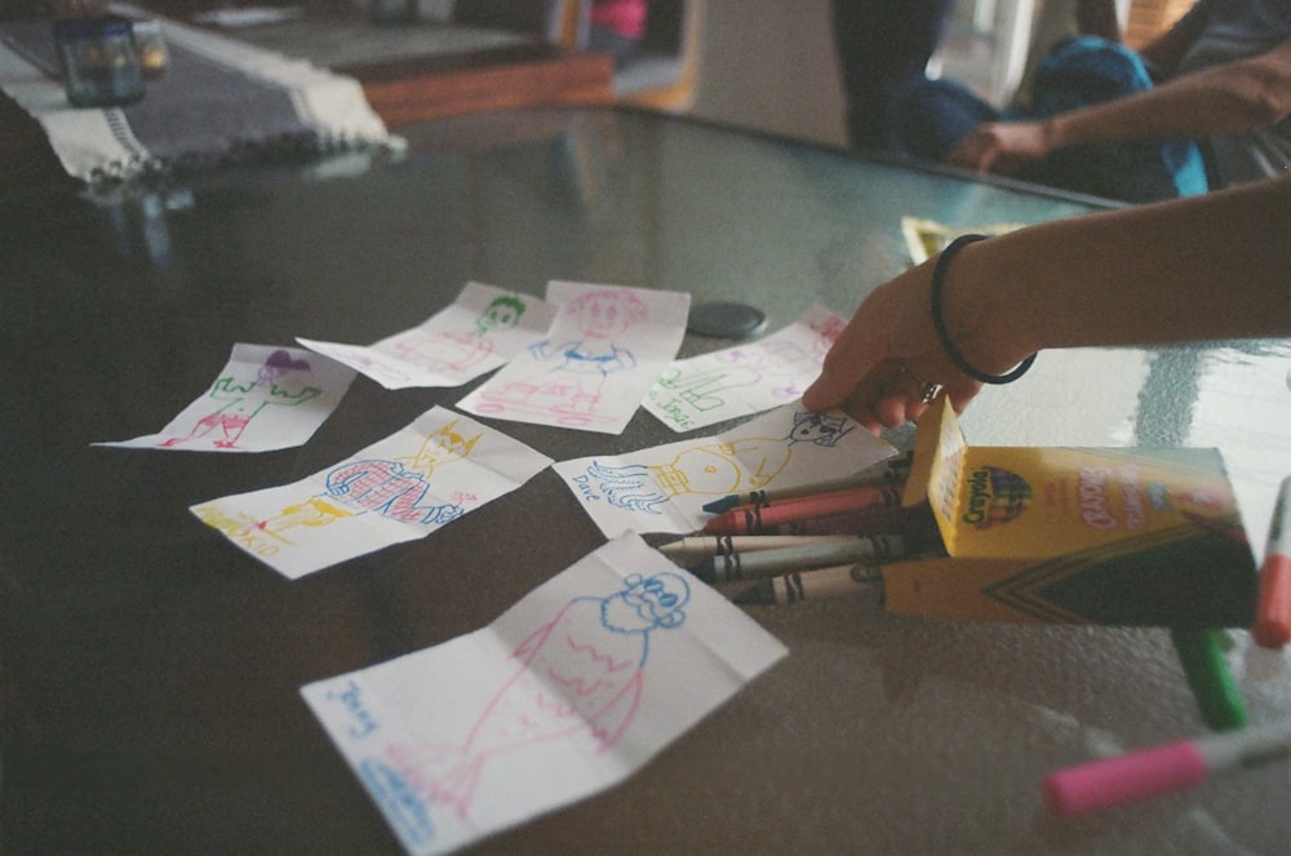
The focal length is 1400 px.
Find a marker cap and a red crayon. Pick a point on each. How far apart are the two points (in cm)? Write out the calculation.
Marker cap: at (1123, 779), depth: about 37.1 cm
Red crayon: at (802, 509), depth: about 47.3 cm
Difference across the image: about 9.9 cm
Depth difference = 47.3 - 37.1 = 10.2 cm
Total distance = sqrt(difference across the image^2 + depth difference^2) = sqrt(9.9^2 + 10.2^2) = 14.2 cm
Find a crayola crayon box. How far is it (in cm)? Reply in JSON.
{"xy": [1073, 536], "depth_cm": 43.2}
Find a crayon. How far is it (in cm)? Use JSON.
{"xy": [830, 486], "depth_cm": 48.9}
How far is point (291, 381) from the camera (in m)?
0.586
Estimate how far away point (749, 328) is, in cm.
63.6
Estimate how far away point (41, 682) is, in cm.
41.9
